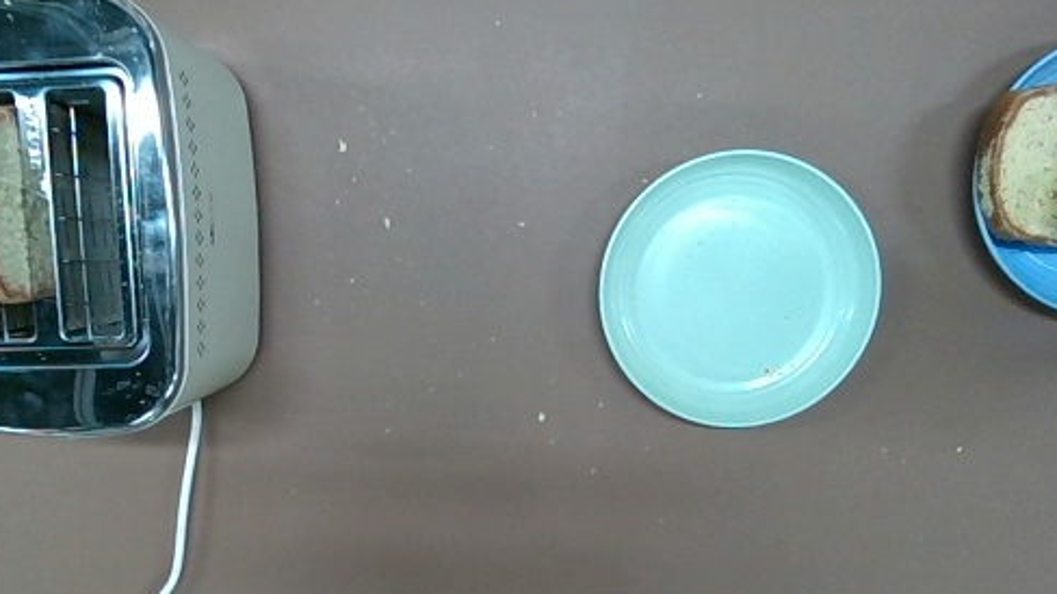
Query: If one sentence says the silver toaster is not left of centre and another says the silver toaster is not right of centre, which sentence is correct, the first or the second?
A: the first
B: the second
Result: B
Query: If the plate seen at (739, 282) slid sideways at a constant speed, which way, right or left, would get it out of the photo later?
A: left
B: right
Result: A
